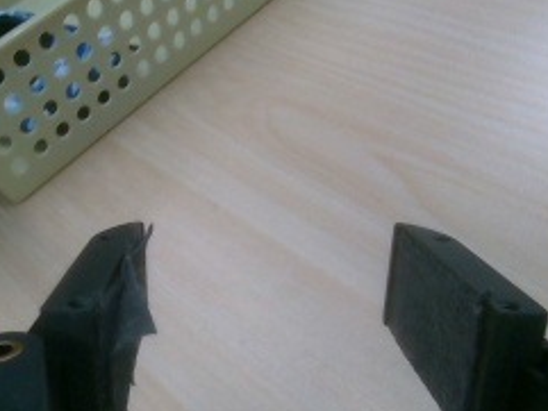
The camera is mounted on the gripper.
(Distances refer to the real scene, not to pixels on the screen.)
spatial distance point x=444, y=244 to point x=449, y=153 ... 16.6cm
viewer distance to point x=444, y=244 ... 9.2cm
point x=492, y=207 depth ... 22.6cm
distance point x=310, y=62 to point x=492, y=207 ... 13.6cm
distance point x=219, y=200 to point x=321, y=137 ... 6.4cm
